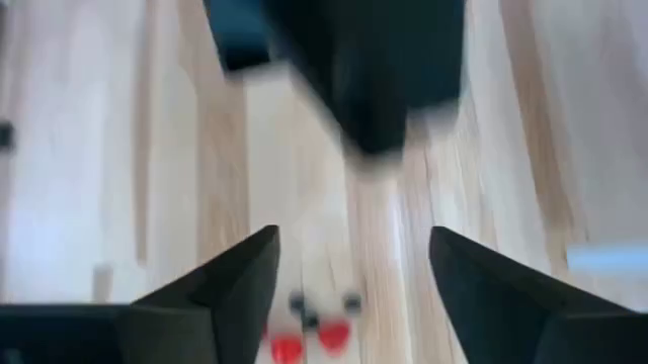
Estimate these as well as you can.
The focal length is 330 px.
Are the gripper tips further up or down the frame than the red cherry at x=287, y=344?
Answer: up
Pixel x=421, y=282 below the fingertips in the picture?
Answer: yes
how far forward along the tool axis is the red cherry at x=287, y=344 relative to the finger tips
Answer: approx. 4 in
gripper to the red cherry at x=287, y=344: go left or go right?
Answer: left
